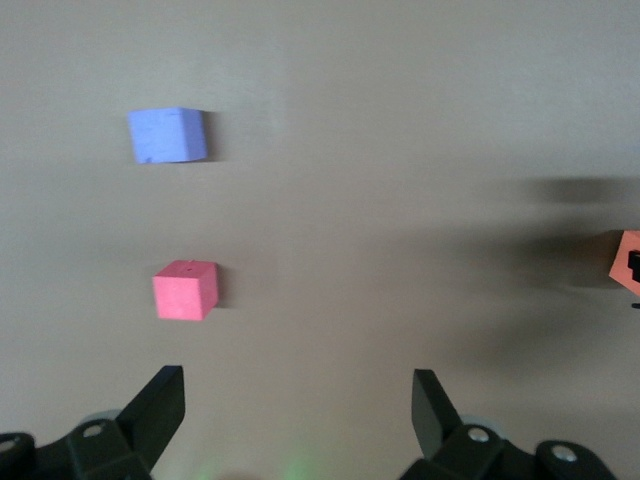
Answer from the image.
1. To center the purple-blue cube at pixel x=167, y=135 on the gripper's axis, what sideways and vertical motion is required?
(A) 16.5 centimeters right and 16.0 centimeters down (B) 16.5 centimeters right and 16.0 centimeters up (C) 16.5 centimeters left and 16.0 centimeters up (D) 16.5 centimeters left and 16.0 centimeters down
C
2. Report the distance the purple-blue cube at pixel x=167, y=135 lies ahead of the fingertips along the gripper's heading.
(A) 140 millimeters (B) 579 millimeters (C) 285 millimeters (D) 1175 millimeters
C
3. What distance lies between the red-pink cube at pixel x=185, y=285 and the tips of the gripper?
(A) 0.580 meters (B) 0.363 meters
B
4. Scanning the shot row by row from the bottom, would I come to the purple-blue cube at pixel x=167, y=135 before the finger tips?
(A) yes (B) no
B
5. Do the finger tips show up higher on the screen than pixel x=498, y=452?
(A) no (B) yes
B
